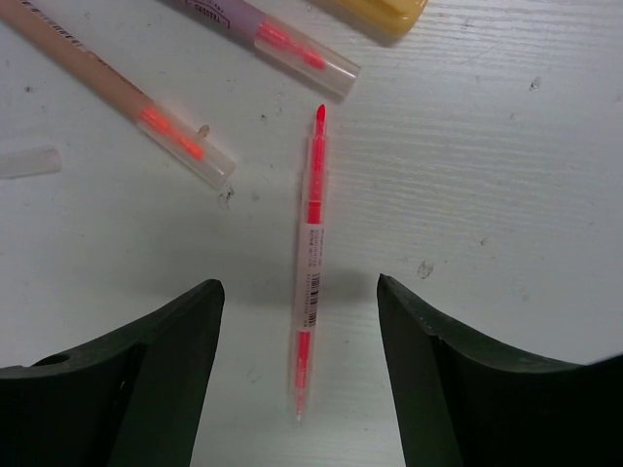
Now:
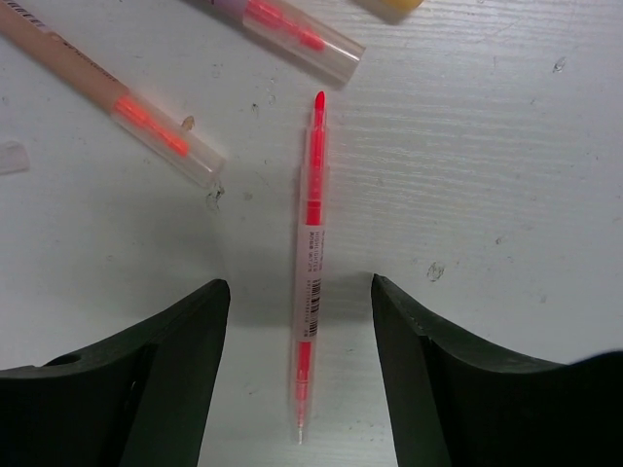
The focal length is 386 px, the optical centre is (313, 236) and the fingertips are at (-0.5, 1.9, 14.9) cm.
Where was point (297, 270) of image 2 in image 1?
[298, 265]
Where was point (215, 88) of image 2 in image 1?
[228, 100]
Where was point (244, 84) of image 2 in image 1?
[254, 97]
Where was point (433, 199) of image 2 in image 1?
[423, 203]
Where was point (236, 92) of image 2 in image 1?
[246, 105]
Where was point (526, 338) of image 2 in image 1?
[509, 333]
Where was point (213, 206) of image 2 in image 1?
[224, 206]
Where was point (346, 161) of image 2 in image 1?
[343, 166]
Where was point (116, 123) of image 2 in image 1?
[141, 130]
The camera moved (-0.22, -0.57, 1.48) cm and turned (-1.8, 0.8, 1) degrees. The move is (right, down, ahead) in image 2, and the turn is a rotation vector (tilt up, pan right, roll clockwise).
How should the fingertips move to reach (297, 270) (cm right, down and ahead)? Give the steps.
Match in image 1: (298, 265)
Lens distortion: small
Corrected for the turn = (298, 265) rotated by (1.8, -0.8, -1) degrees = (293, 253)
Parallax in y = 253 - 270 = -17 px
Pixels from centre = 253 - 236 = 17 px
Depth = (focal length * move down - pixels from centre * move ahead) / parallax = (386 * (-0.57) - 17 * 1.48) / (-17) = (-220.02 - 25.16) / (-17) = -245.18 / (-17) = 14.4 cm
Right of the camera = (x - centre x) * depth / focal length = (297 - 313) * 14.4 / 386 = -0.6 cm
Down from the camera = (y - centre y) * depth / focal length = (270 - 236) * 14.4 / 386 = 1.3 cm
Offset = (right, down, depth) - fingertips = (-0.6, 1.3, 14.4) - (-0.5, 1.9, 14.9) = (-0.1, -0.6, -0.5) cm
If I closed now, would that point be between the fingertips? yes
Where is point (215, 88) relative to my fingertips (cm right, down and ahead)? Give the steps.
Match in image 1: (228, 100)
Lens distortion: small
Corrected for the turn = (228, 100) rotated by (1.8, -0.8, -1) degrees = (219, 87)
Parallax in x = 219 - 215 = 4 px, too small to triangulate
Depth by eye ≈ 13.0 cm
Right of the camera = (x - centre x) * depth / focal length = (215 - 313) * 13.0 / 386 = -3.3 cm
Down from the camera = (y - centre y) * depth / focal length = (88 - 236) * 13.0 / 386 = -5.0 cm
Offset = (right, down, depth) - fingertips = (-3.3, -5.0, 13.0) - (-0.5, 1.9, 14.9) = (-2.8, -6.9, -1.9) cm
If I closed now, would that point be between the fingertips? no
